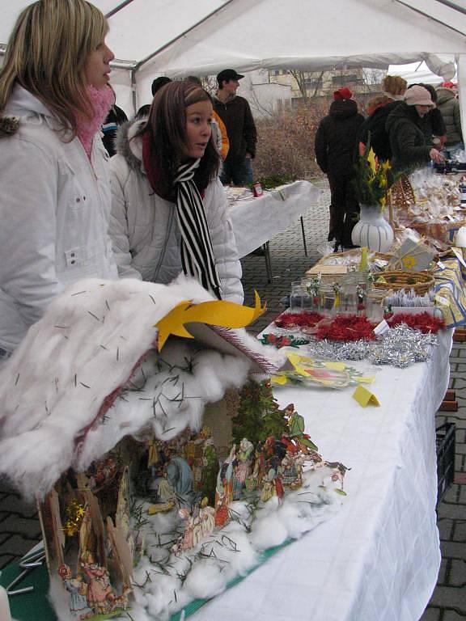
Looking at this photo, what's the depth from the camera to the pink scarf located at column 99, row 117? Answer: About 305.5 cm.
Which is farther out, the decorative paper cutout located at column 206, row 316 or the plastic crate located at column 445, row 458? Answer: The plastic crate.
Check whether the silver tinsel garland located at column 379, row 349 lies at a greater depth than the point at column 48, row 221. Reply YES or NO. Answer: YES.
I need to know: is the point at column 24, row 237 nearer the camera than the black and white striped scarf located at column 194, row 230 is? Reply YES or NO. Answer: YES.
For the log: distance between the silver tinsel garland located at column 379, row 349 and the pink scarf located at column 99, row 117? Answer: About 120.2 cm.
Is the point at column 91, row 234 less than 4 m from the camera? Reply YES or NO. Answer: YES.
